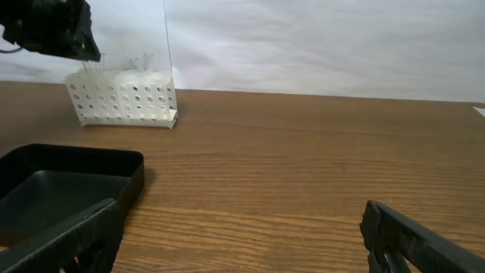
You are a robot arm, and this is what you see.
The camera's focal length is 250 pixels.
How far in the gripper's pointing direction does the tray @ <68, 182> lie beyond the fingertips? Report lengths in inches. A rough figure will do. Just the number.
8
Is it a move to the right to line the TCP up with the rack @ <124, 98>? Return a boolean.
false
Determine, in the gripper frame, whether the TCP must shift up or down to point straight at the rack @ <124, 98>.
down
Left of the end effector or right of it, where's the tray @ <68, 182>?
left
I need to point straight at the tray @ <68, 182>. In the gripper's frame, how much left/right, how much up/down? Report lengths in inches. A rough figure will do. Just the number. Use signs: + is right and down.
[-10, 6]
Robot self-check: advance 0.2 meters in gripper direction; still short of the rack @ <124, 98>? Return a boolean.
true
